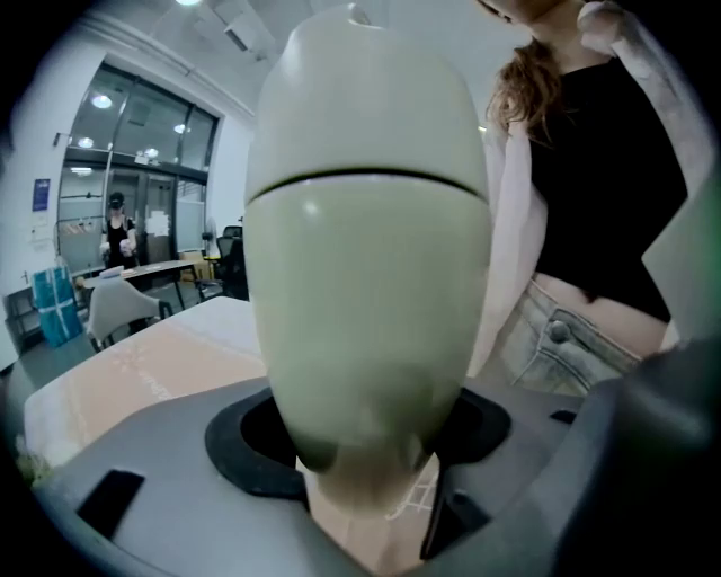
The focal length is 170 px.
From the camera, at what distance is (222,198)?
359.7 cm

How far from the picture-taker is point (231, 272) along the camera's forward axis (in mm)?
1124

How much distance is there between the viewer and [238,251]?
1.11 meters

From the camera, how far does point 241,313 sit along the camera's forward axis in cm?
45.2

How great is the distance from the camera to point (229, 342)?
0.32 m

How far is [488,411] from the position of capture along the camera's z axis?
0.222 feet

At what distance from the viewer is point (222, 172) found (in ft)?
10.99

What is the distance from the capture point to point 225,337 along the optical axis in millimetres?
332

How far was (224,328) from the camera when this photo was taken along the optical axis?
0.36 m
